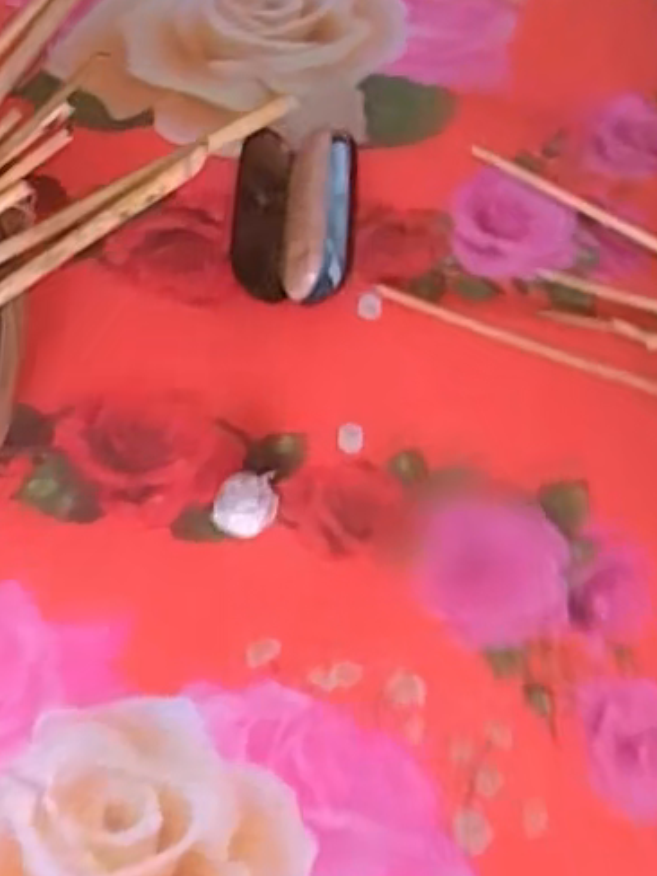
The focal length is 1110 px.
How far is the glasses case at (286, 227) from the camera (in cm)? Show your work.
Edge pixels: (272, 130), (272, 303)
Real size ≈ 13.9 cm
Apparent size = 303 - 130 = 173 px
Depth = focal length * real size / apparent size = 1110 * 13.9 / 173 = 89.2 cm
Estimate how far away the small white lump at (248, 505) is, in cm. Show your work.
Edge pixels: (211, 506), (278, 506)
Real size ≈ 4.6 cm
Apparent size = 278 - 211 = 67 px
Depth = focal length * real size / apparent size = 1110 * 4.6 / 67 = 76.2 cm
